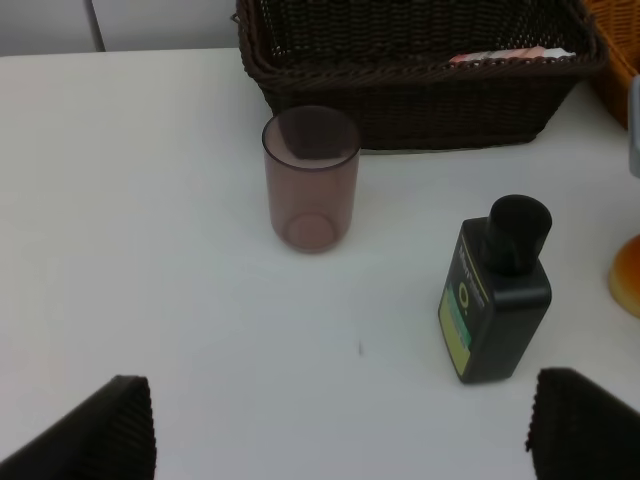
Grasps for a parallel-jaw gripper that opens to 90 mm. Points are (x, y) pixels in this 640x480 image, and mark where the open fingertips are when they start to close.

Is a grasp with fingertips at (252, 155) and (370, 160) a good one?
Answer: Yes

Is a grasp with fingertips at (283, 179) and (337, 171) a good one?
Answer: No

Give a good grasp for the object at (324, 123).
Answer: [[249, 168], [371, 172]]

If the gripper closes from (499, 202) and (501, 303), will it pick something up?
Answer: Yes

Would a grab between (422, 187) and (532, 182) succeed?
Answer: No

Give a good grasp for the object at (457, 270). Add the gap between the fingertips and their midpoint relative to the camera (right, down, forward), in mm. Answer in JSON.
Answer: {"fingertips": [[451, 249], [557, 241]], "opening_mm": 62, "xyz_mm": [102, 1, 346]}

